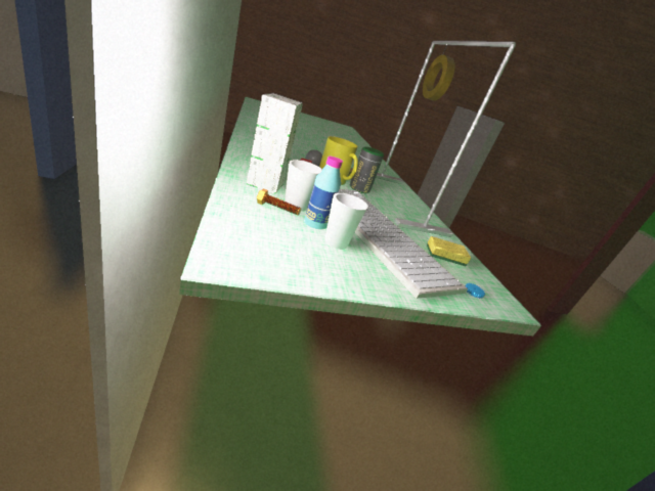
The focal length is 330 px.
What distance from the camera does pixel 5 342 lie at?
95.8 centimetres

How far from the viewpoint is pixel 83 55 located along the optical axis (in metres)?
0.30

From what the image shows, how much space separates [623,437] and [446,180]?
4.648 feet

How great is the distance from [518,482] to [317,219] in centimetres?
107.4

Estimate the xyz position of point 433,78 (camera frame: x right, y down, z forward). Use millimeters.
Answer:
(314, -497, 990)

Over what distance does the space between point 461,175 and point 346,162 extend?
1.64m

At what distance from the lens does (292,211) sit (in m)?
0.70

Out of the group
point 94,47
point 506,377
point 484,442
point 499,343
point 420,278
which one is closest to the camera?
point 94,47

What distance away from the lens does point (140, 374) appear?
763 mm

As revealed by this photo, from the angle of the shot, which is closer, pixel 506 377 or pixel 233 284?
pixel 233 284

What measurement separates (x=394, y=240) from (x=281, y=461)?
0.68 meters

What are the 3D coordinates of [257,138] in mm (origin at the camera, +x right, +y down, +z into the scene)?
(-154, -235, 734)

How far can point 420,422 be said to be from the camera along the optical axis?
1.13 meters

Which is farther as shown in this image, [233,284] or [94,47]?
[233,284]

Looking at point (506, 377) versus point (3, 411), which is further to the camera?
point (506, 377)

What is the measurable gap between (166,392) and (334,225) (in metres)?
0.75

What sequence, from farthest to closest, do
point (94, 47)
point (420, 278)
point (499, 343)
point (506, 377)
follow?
point (499, 343) > point (506, 377) > point (420, 278) > point (94, 47)

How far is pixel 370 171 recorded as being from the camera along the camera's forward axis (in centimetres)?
94.8

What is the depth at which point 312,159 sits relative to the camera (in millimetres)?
1017

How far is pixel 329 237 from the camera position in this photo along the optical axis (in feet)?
2.12

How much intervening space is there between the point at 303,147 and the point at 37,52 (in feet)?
4.29

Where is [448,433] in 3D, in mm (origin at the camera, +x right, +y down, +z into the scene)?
(410, 635, 1128)

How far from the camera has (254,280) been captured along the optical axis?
491 millimetres
